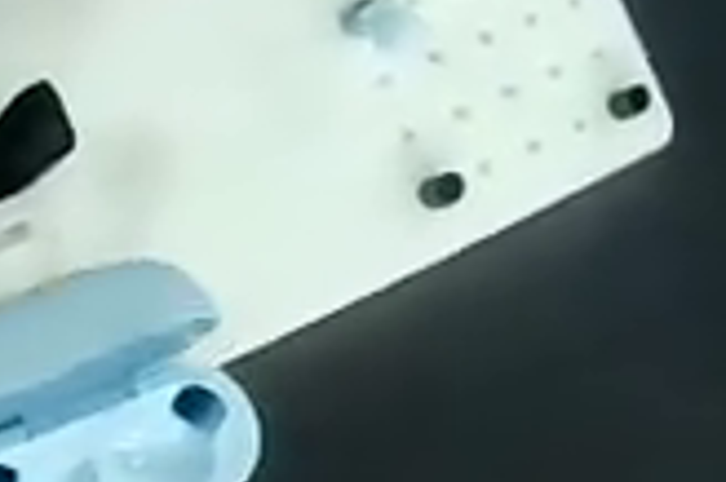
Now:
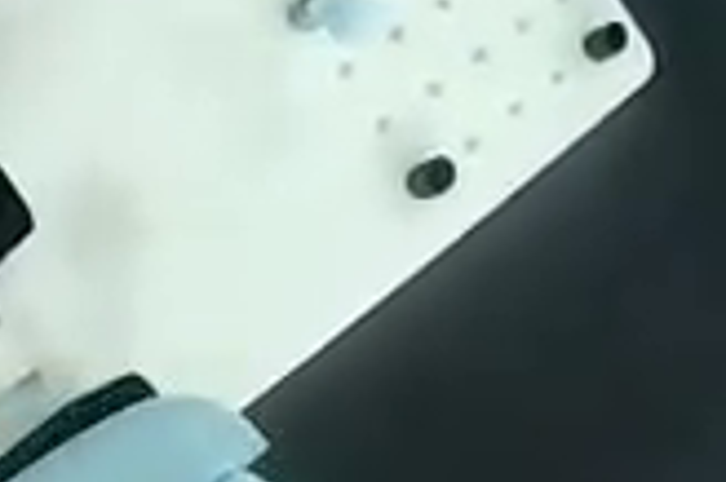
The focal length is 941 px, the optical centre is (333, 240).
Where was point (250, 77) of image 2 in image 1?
[295, 67]
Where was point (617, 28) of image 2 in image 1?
[642, 92]
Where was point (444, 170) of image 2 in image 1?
[455, 186]
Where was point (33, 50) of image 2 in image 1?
[107, 3]
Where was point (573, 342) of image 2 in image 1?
[548, 373]
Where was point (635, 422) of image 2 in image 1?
[594, 461]
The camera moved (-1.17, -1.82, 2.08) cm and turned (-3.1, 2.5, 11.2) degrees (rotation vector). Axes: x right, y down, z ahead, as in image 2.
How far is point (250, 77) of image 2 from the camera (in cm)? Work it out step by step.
Match in image 1: (295, 67)
Lens distortion: small
With the camera's turn undone = (295, 67) rotated by (3.1, -2.5, -11.2) degrees = (215, 28)
Parallax in y = 28 − 77 = -49 px
Pixels from centre = 28 − 240 = -212 px
Depth = (focal length × move down − pixels from centre × move ahead) ÷ parallax = (941 × (-1.82) − (-212) × 2.08) ÷ (-49) = (-1712.62 − (-440.96)) ÷ (-49) = -1271.66 ÷ (-49) = 26.0 cm
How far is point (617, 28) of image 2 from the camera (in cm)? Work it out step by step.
Match in image 1: (642, 92)
Lens distortion: too large to triangulate
Estimated depth ≈ 28.7 cm
